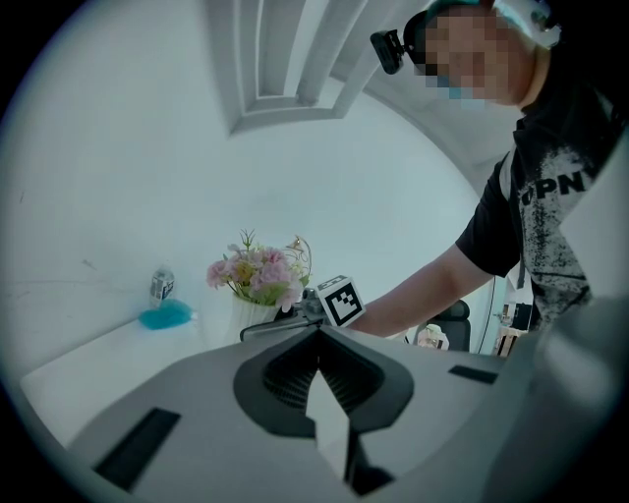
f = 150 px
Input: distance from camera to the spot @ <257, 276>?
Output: It's 190 mm away.
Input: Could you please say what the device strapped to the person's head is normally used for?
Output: It looks like a head-mounted camera, which is normally used for recording video from the wearer's point of view.
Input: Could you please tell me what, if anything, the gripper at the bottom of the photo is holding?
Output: The gripper does not appear to be gripping any object.
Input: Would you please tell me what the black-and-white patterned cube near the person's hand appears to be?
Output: It appears to be a cube with square fiducial marker patterns on its faces.
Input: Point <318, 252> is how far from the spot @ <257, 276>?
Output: Looks like 467 mm.
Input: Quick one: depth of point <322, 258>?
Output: It's 649 mm away.
